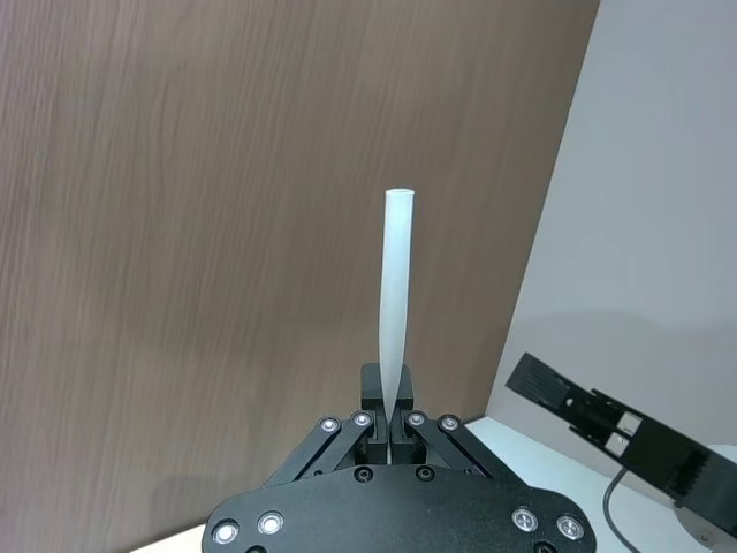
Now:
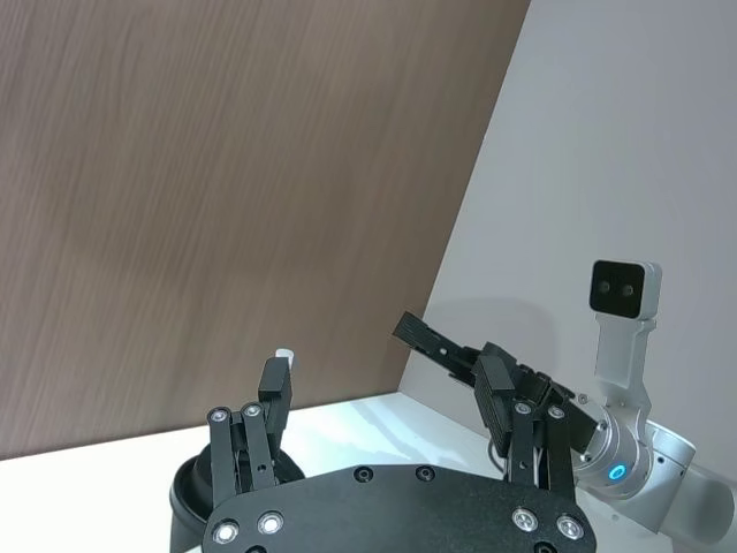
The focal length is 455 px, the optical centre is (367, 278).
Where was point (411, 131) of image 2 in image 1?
[485, 138]
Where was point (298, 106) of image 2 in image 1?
[360, 135]
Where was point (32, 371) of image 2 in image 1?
[102, 476]
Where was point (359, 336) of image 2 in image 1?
[442, 369]
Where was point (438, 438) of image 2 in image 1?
[538, 475]
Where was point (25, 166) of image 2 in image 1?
[68, 264]
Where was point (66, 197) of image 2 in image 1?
[115, 288]
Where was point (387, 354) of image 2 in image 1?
[472, 380]
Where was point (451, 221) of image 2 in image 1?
[533, 227]
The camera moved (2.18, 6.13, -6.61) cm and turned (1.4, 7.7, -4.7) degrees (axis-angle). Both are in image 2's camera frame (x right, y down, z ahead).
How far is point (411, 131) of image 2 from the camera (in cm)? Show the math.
Same point in image 1: (485, 138)
Lens distortion: small
Corrected for the turn = (485, 138) rotated by (-1.4, -7.7, 4.7) degrees = (431, 161)
Shift in y = 161 − 131 = 30 px
Pixels from centre = 161 − 278 = -117 px
Depth = (focal length × move down − pixels from centre × move ahead) ÷ shift = (455 × 6.13 − (-117) × (-6.61)) ÷ 30 = (2789.15 − 773.37) ÷ 30 = 2015.78 ÷ 30 = 67.2 cm
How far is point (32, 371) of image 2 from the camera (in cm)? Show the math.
Same point in image 1: (102, 476)
Lens distortion: small
Corrected for the turn = (102, 476) rotated by (-1.4, -7.7, 4.7) degrees = (-9, 482)
Shift in y = 482 − 371 = 111 px
Pixels from centre = 482 − 278 = 204 px
Depth = (focal length × move down − pixels from centre × move ahead) ÷ shift = (455 × 6.13 − 204 × (-6.61)) ÷ 111 = (2789.15 − (-1348.44)) ÷ 111 = 4137.59 ÷ 111 = 37.3 cm
